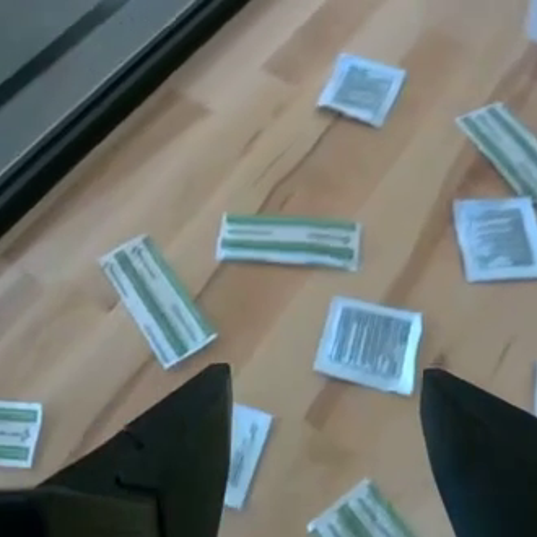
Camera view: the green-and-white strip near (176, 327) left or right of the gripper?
Left

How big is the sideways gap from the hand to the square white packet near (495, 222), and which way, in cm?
Right: 12.4 cm

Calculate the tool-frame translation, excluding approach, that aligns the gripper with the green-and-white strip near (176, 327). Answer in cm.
Left: 7.4 cm, down: 6.8 cm

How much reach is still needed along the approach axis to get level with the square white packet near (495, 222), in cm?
23.7 cm

